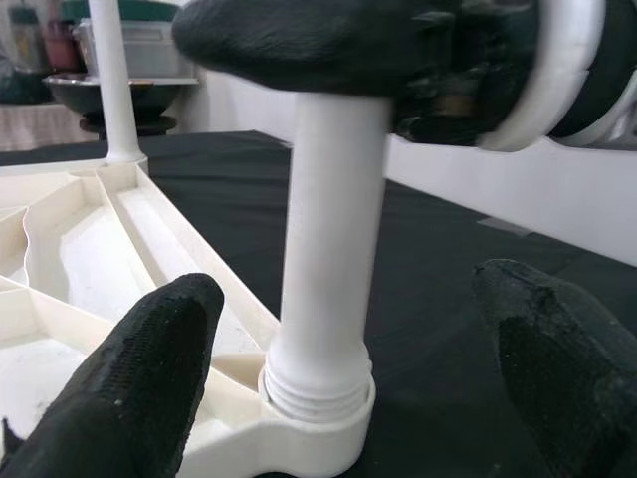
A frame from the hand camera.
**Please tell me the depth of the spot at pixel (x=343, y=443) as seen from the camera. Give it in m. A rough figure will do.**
approximately 0.18 m

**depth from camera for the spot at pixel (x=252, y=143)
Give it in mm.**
approximately 861 mm

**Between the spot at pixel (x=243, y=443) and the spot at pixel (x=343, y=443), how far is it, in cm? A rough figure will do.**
approximately 4 cm

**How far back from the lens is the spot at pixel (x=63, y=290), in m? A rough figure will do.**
approximately 0.29 m

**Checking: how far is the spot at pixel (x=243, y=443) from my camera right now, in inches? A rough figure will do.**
approximately 7 in

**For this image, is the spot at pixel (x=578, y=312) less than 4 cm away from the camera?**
no

